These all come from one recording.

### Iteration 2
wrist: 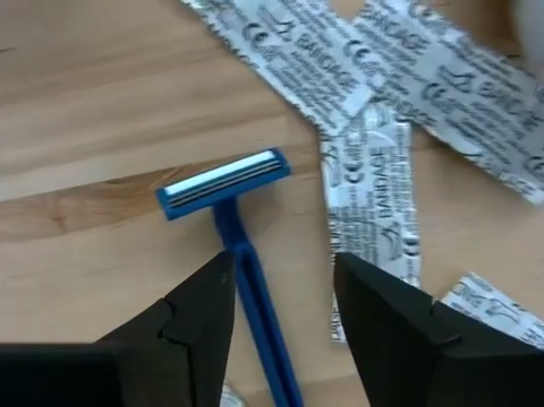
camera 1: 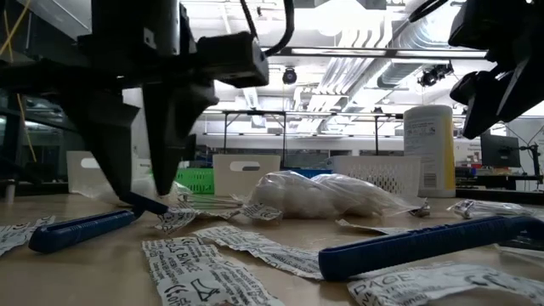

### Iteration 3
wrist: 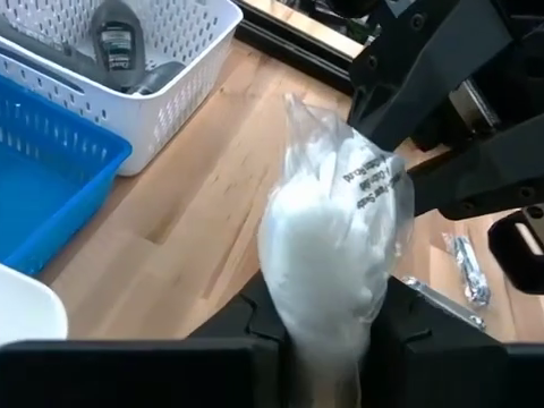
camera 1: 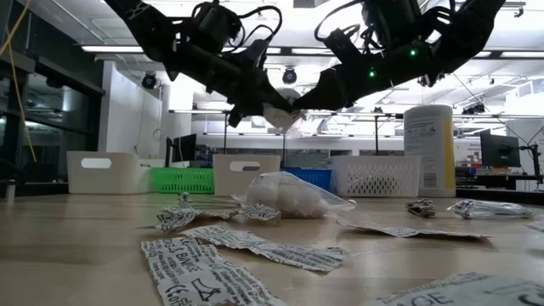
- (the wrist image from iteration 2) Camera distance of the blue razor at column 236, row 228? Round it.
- 12 cm
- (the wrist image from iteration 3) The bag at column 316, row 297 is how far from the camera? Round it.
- 7 cm
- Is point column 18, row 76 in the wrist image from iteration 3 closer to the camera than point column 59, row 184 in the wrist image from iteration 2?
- No
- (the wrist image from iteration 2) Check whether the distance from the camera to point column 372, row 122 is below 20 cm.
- Yes
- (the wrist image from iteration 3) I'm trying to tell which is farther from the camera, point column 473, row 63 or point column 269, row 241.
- Point column 473, row 63
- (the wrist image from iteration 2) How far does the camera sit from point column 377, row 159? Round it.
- 12 cm
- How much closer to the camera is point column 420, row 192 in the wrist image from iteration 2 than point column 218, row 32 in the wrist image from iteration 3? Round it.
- 23 cm
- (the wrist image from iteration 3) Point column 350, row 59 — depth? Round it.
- 53 cm
